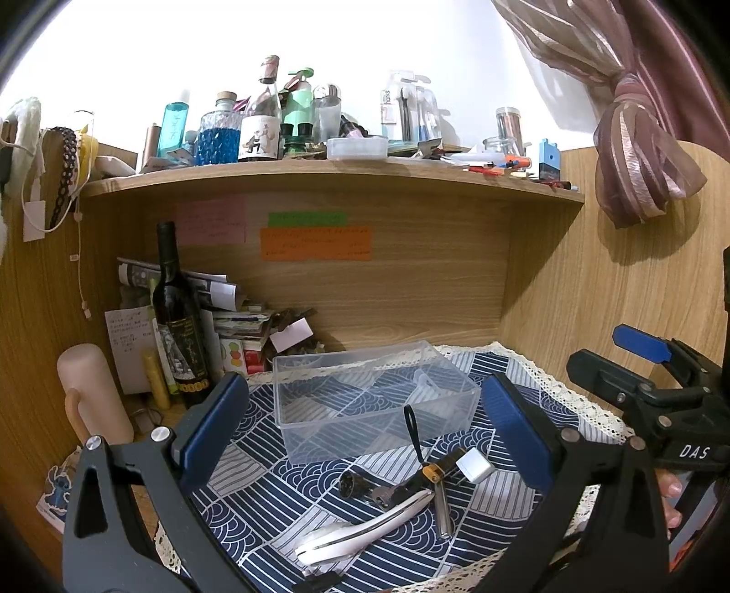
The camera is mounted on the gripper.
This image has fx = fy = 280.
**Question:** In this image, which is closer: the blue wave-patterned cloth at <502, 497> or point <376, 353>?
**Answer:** The blue wave-patterned cloth at <502, 497>

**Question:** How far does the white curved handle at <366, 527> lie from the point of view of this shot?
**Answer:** 185 millimeters

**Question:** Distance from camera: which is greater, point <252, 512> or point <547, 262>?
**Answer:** Point <547, 262>

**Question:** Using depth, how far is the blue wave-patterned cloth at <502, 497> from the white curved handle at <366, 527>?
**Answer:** 160 millimeters

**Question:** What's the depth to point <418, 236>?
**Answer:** 531 millimeters

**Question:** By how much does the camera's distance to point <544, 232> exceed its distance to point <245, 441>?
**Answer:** 135 millimeters

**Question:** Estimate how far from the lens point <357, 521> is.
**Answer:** 215 millimeters

